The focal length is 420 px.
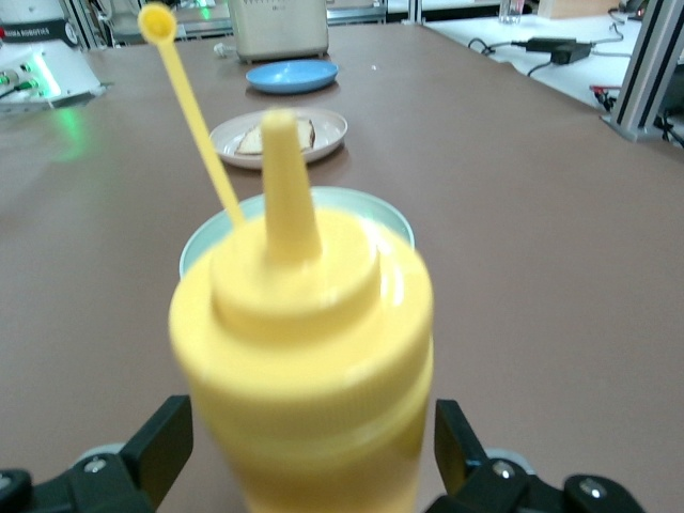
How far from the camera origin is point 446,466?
13.1cm

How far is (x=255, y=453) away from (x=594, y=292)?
32.2cm

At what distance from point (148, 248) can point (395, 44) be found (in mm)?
1059

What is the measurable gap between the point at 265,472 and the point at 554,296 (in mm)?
295

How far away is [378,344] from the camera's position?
79 mm

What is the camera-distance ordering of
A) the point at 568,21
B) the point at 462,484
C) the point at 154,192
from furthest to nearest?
the point at 568,21, the point at 154,192, the point at 462,484

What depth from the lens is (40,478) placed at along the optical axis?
0.753 ft

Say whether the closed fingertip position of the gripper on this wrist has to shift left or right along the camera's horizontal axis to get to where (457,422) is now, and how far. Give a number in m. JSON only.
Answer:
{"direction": "right", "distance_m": 0.046}

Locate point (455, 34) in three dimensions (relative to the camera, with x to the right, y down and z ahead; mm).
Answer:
(344, -691, 1269)

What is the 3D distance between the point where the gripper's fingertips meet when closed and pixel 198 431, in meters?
0.123

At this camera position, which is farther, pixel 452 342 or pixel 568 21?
pixel 568 21

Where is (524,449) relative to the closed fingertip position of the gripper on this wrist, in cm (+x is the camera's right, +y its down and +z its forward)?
(11.0, 4.6, 6.3)

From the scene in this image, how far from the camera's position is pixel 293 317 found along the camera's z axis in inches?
2.98

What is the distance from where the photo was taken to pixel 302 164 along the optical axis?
8.0 cm

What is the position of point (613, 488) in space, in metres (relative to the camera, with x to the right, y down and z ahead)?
(0.062, 0.053, 0.095)

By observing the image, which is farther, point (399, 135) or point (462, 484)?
point (399, 135)

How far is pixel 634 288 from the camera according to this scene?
12.76 inches

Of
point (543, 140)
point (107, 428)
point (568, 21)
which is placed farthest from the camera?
point (568, 21)

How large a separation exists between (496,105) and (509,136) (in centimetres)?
14.4

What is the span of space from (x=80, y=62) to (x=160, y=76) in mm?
184

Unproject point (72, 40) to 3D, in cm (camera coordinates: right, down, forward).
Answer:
(-58.4, -46.8, 87.8)

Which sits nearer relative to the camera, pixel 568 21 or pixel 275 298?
pixel 275 298

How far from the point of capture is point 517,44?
3.506 ft

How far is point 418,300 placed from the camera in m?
0.091

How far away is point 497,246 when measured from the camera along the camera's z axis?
379mm

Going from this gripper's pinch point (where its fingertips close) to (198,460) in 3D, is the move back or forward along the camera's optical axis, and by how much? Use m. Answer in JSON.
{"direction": "forward", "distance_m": 0.070}
